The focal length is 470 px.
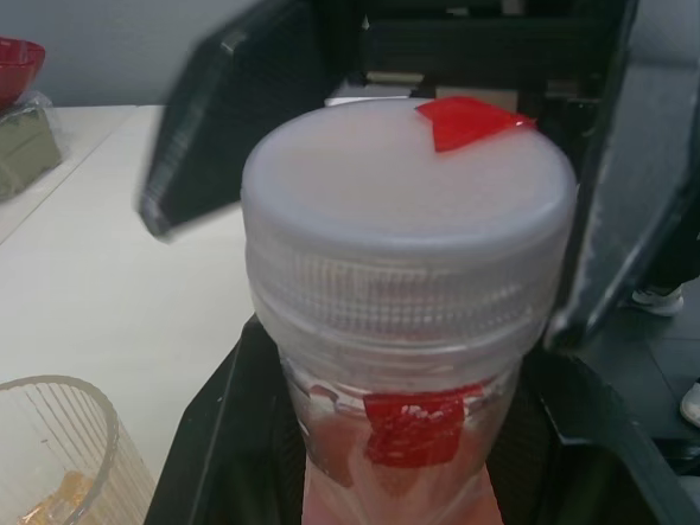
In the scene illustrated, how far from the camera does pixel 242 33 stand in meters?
0.07

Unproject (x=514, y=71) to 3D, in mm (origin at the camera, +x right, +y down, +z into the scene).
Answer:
(33, -39, 94)

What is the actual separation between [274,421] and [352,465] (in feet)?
0.04

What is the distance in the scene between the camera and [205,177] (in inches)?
2.85

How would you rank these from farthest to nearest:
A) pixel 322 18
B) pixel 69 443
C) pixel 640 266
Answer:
pixel 69 443, pixel 322 18, pixel 640 266

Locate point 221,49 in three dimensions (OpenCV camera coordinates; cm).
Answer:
(-2.0, -3.4, 7.3)

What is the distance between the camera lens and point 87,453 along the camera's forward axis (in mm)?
165

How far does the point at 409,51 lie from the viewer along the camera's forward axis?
0.10 meters

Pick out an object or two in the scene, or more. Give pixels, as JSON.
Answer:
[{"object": "glass", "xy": [32, 466]}]

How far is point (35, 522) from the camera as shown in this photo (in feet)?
0.55

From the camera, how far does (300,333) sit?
54mm

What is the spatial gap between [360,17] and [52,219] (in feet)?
1.33

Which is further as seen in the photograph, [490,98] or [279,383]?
[490,98]

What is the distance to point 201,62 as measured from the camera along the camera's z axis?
0.239 feet

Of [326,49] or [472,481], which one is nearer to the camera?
[472,481]

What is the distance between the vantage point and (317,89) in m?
0.10

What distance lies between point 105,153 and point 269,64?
513 mm
